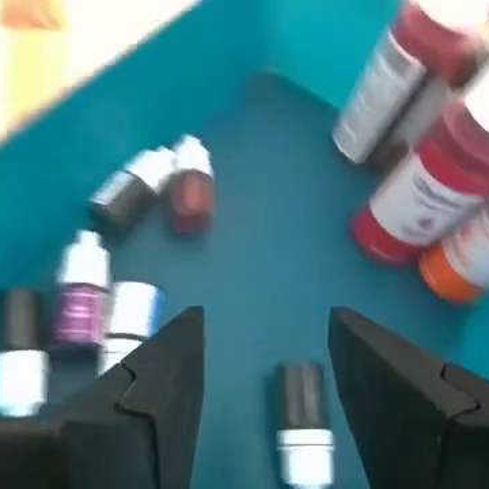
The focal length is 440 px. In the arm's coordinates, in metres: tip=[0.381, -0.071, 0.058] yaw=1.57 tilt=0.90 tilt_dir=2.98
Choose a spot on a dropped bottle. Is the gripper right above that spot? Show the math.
Dropped bottle: pixel (302, 421)
Going straight down, the gripper lands at: (215, 385)
Offset right in the picture ≈ 0.028 m
Offset up in the picture ≈ -0.015 m
Picture right, in the arm's axes = (cos(yaw), sin(yaw)) = (cos(1.57), sin(1.57)) = (0.001, 1.000)
Picture up, in the arm's axes = (-sin(yaw), cos(yaw)) = (-1.000, 0.001)
Move = offset right × picture right + offset up × picture up = 0.028 × (0.001, 1.000) + (-0.015) × (-1.000, 0.001) = (0.015, 0.028) m
New position = tip + move = (0.381, -0.071) + (0.015, 0.028) = (0.396, -0.043) m
Length of the move = √(0.015² + 0.028²) = 0.032 m
Lined up (within 0.02 m)? 0.032 ≥ 0.02, so no
